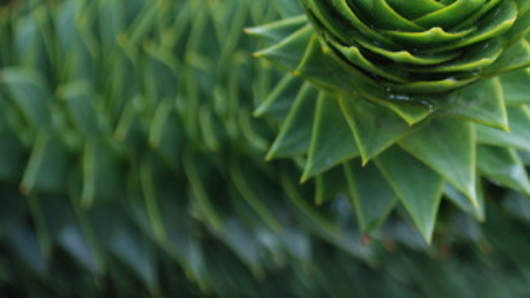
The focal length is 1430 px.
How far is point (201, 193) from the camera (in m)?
0.47
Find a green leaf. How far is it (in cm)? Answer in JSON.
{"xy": [414, 188], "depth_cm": 40.3}
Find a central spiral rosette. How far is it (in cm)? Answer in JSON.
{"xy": [417, 31], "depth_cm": 37.5}
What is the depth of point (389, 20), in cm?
37.1
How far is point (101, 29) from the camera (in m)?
0.53
